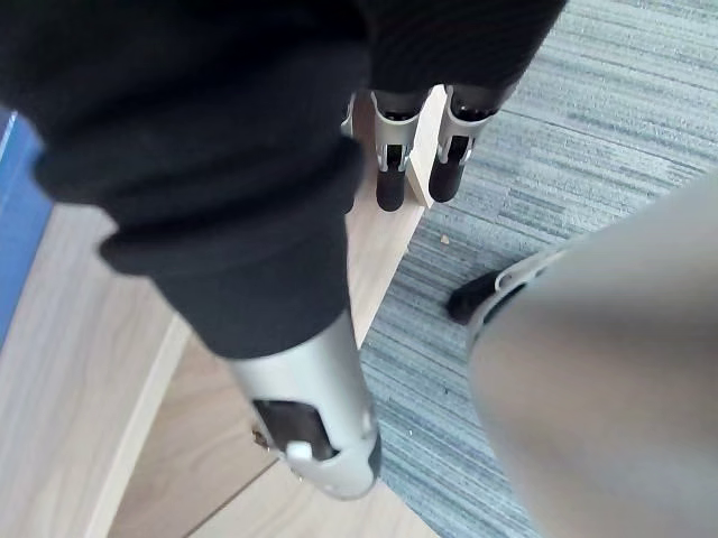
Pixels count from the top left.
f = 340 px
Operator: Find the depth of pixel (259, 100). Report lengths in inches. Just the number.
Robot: 1.7
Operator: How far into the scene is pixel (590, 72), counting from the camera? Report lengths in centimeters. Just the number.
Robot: 53.2
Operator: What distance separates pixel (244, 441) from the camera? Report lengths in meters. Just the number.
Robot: 0.449
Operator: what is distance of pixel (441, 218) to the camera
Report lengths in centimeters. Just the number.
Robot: 59.5
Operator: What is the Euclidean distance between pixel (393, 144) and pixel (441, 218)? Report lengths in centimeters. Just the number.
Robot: 44.9
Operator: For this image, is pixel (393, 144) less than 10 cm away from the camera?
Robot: No
